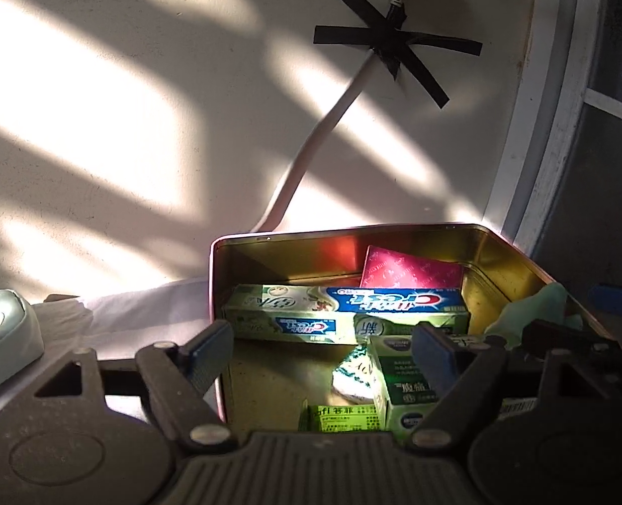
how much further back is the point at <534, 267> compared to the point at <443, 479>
11.0in.
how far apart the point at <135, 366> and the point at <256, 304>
8.3in.
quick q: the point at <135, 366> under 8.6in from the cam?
Yes.
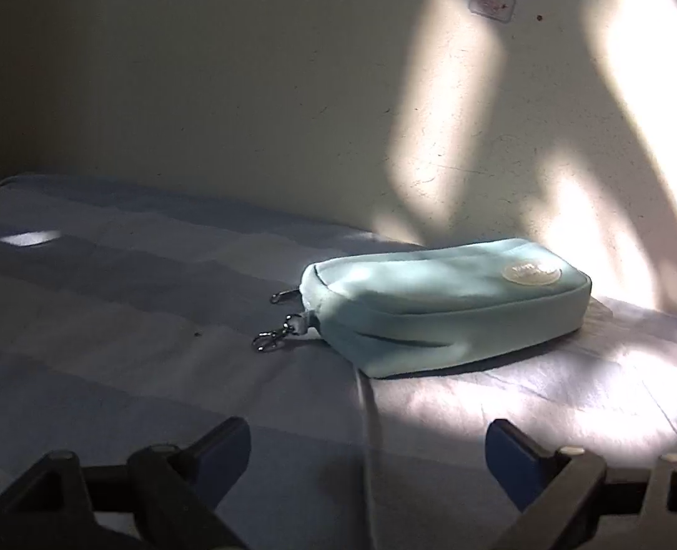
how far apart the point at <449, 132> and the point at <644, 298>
10.5in.
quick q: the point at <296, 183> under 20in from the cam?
Yes.
